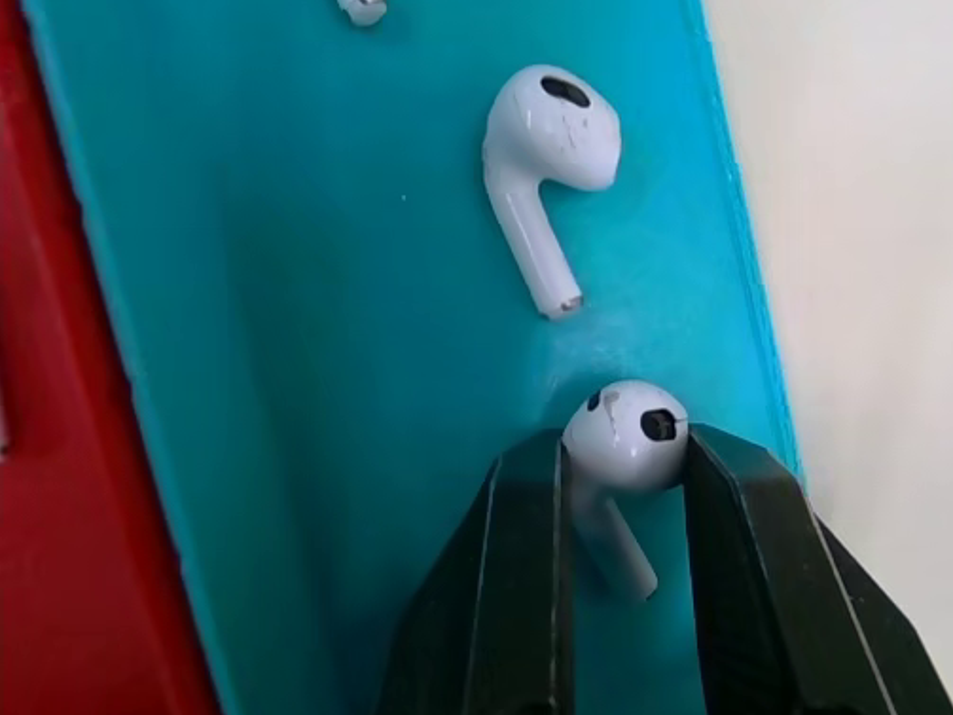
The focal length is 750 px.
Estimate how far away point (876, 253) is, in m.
0.13
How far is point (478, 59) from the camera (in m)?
0.11
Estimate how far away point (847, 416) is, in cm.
12.7
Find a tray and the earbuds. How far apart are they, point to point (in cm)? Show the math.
Tray: at (328, 357), depth ≈ 10.5 cm
Earbuds: at (548, 156), depth ≈ 9.8 cm
Offset across the image ≈ 4.1 cm
Depth offset = 10.5 − 9.8 = 0.7 cm
Total distance = √(offset across the image² + depth offset²) = √(4.1² + 0.7²) = 4.2 cm
